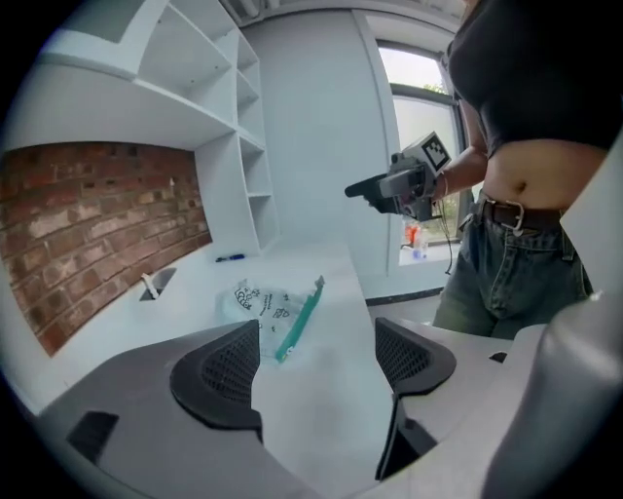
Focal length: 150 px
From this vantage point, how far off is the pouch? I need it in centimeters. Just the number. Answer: 27.0
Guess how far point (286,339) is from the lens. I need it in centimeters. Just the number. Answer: 19.9
